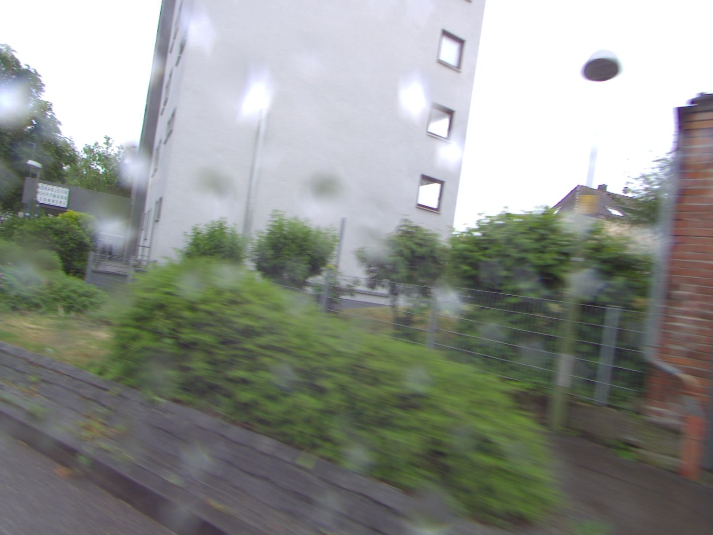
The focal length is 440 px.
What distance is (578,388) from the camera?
16.9 feet

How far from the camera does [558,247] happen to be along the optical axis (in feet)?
18.8

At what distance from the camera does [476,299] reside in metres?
6.86

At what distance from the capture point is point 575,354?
5.35m

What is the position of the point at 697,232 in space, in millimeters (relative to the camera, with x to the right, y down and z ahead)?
(3360, -331, 4478)

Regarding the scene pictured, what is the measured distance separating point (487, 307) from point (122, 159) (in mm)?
54082

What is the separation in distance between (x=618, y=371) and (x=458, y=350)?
83.0 inches

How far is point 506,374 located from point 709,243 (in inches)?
98.5

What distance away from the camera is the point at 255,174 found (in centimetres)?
1382

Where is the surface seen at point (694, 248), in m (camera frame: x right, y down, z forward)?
(3.33, -0.18, 4.46)

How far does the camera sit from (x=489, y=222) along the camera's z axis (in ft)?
23.0

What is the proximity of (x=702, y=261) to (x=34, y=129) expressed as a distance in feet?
152

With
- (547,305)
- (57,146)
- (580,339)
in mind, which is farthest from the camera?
(57,146)

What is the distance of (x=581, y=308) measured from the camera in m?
5.59

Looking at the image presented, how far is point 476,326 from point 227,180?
9.68 m

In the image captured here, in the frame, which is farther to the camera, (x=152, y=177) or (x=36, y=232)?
(x=152, y=177)

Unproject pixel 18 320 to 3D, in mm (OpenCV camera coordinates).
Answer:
(-4518, 681, 5710)

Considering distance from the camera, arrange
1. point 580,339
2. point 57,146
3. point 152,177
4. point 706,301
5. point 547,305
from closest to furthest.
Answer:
point 706,301 → point 580,339 → point 547,305 → point 152,177 → point 57,146

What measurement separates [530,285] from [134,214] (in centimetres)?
2082

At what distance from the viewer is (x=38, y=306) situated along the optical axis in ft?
22.8

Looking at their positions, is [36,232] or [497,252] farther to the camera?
[36,232]

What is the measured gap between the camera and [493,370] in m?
5.77

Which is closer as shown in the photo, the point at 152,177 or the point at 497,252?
the point at 497,252
